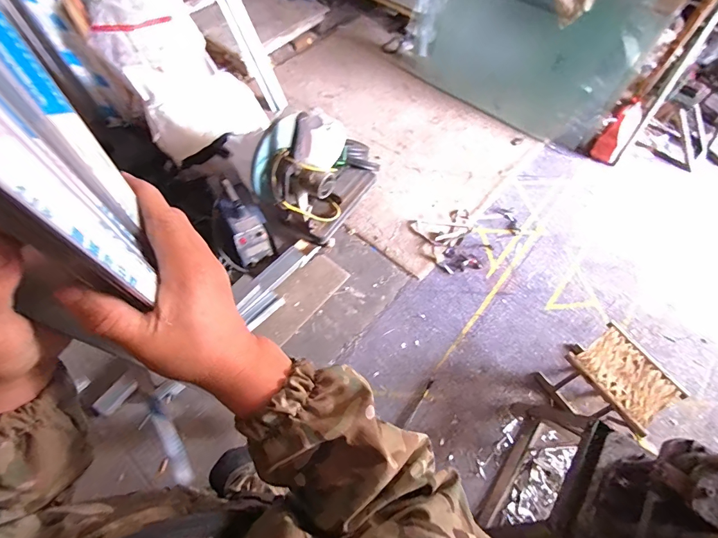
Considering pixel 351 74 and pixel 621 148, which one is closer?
pixel 621 148

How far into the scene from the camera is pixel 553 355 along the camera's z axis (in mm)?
1539

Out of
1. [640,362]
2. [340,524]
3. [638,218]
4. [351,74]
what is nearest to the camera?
[340,524]

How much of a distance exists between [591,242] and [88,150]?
6.689 feet

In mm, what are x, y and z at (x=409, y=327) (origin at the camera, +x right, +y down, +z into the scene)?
(210, 242, 1589)

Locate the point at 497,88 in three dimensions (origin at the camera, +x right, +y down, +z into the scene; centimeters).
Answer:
(78.1, -102.0, 215.0)

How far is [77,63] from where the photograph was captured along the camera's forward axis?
1.794m

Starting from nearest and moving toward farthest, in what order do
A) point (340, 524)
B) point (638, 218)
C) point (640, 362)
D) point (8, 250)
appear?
point (8, 250)
point (340, 524)
point (640, 362)
point (638, 218)

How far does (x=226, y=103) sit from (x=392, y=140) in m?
0.887

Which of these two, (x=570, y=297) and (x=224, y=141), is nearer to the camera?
(x=570, y=297)

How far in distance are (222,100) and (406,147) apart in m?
0.973

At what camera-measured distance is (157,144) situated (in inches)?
70.36

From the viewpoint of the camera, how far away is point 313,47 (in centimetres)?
255.1

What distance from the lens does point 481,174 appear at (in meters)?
2.017

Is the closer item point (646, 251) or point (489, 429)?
point (489, 429)

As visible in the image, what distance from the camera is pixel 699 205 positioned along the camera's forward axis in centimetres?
189.8

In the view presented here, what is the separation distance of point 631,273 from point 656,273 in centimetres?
12.3

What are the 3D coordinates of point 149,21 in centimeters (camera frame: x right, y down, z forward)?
(-89.7, -105.9, 163.0)

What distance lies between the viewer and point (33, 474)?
257 millimetres

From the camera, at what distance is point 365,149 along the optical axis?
1.965 meters

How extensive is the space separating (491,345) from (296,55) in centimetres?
217.3

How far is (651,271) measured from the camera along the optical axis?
1776mm

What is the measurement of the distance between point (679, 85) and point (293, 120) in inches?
72.38
